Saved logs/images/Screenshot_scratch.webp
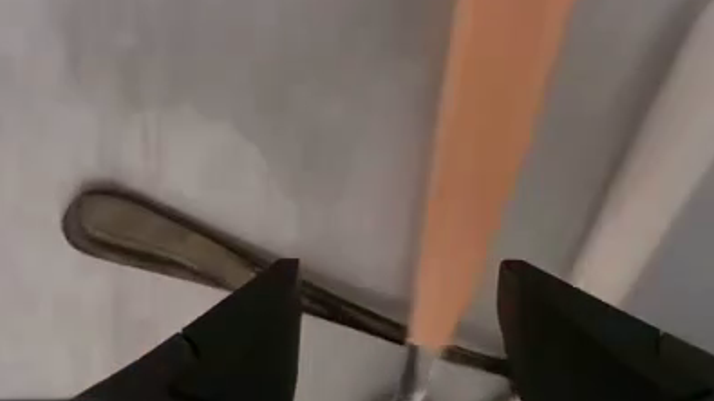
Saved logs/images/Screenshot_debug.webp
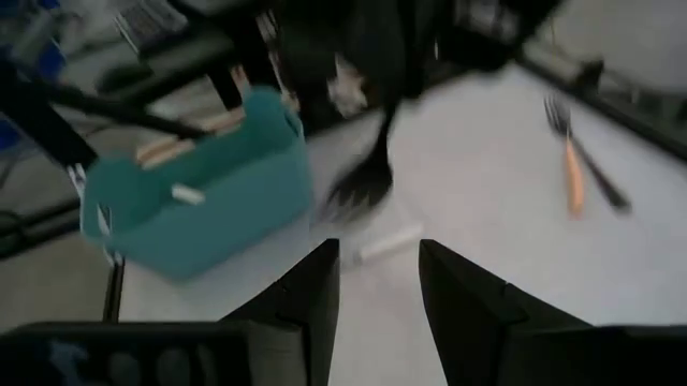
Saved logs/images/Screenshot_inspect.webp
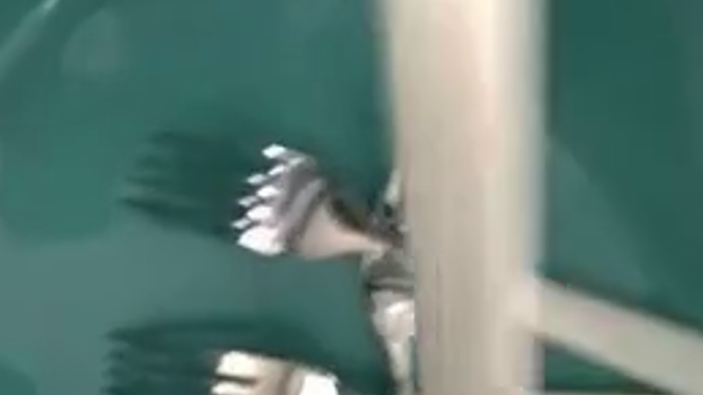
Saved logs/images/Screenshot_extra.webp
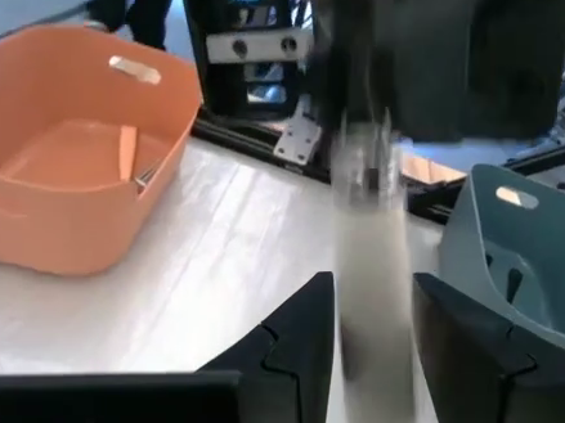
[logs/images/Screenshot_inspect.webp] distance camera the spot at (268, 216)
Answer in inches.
8.4 inches
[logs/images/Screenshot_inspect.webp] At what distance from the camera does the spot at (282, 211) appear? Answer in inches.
8.4 inches
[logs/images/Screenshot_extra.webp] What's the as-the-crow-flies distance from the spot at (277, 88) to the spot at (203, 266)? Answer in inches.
12.3 inches
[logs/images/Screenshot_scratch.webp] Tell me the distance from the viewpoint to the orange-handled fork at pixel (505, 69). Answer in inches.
4.3 inches
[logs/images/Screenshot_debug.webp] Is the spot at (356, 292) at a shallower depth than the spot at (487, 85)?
Yes
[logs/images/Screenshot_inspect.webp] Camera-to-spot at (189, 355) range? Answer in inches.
8.7 inches
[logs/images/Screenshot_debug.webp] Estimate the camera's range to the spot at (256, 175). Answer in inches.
15.8 inches
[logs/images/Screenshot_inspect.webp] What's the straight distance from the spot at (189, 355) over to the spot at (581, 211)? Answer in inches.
4.3 inches
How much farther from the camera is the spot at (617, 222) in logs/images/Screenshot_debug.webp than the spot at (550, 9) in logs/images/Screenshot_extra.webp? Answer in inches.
11.8 inches
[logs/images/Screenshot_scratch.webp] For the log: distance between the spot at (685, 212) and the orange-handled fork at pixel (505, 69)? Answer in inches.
2.5 inches
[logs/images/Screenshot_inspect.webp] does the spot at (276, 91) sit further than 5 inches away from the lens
Yes
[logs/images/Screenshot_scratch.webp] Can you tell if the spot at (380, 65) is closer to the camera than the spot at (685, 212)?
Yes
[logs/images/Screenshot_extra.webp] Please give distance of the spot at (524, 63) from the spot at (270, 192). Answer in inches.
19.3 inches
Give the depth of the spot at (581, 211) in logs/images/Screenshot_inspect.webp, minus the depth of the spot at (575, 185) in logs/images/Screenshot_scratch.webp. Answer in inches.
4.0 inches
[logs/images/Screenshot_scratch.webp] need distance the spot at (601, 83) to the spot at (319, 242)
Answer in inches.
2.7 inches
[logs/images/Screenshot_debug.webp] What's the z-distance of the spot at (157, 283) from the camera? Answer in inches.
18.3 inches
